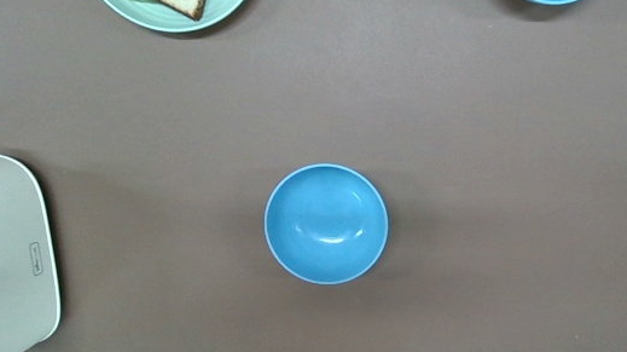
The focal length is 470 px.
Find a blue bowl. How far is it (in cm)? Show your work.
Pixel: (325, 214)
Edge pixels: (265, 223), (387, 223)
Size in the image = 387 - 265 = 122 px
True size: about 13.6 cm
Depth = focal length * true size / size in the image = 470 * 13.6 / 122 = 52.4 cm
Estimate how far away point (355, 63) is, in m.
0.522
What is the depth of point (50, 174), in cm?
54.3
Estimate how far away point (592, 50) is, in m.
0.521
